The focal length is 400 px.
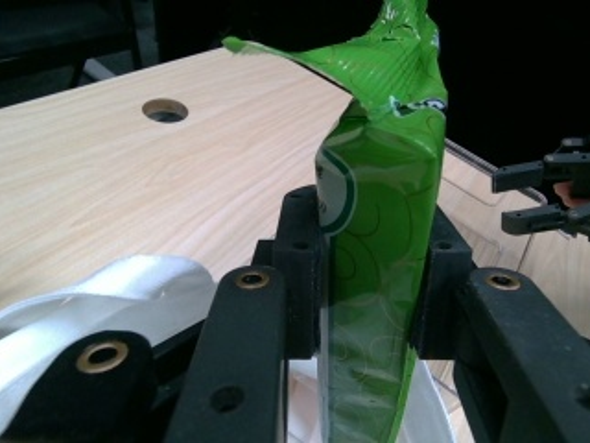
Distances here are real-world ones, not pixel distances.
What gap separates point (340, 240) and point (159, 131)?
0.405 m

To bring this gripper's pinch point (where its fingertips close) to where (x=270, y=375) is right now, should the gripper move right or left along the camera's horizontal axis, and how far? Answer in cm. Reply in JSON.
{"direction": "left", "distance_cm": 2.3}

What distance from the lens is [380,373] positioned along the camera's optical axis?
9.7 centimetres

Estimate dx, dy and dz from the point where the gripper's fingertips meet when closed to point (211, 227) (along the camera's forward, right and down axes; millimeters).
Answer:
(254, -93, 4)

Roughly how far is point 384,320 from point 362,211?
27 millimetres

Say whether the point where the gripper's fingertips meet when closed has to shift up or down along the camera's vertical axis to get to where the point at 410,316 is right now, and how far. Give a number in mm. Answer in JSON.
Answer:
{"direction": "down", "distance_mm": 19}

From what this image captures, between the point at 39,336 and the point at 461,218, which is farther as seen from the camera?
the point at 461,218

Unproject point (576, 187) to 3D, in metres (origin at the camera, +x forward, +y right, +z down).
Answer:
(0.311, 0.233, -0.028)

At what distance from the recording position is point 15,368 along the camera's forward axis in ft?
0.587

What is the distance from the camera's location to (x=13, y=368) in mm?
179

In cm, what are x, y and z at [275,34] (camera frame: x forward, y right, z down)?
(145.5, -6.6, -67.7)

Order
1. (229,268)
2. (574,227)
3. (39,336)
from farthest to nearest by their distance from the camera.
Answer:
1. (229,268)
2. (574,227)
3. (39,336)

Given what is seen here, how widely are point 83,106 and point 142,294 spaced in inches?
13.69

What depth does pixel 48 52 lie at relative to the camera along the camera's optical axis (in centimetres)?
93.4

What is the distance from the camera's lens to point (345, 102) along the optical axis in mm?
581

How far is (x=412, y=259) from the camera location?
7.9 centimetres

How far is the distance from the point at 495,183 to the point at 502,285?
285mm

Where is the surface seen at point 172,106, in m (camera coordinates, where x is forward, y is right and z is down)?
(0.485, -0.143, -0.136)

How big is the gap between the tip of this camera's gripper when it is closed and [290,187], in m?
0.317

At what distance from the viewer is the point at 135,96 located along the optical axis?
476mm

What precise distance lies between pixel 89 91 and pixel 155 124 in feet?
0.290

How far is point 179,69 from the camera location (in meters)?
0.541

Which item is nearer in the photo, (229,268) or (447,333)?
(447,333)

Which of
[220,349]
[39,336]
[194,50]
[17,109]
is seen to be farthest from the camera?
[194,50]

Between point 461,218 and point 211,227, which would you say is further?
point 461,218

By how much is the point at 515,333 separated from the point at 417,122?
0.126 ft

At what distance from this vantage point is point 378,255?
0.080 m
